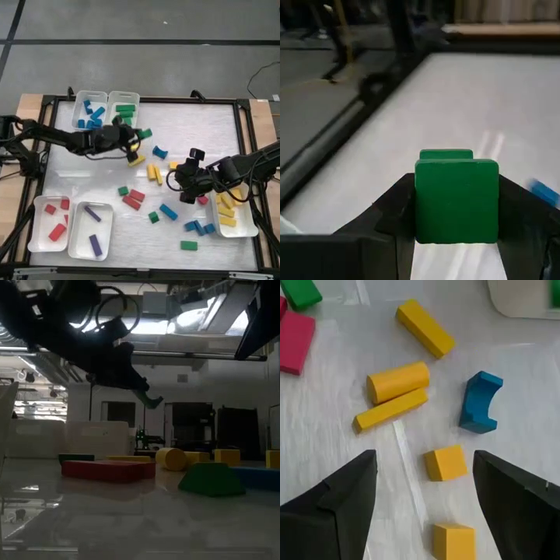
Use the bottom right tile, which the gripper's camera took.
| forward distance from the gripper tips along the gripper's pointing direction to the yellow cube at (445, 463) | 11.6 cm |
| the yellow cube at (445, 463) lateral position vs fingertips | right: 3.5 cm |
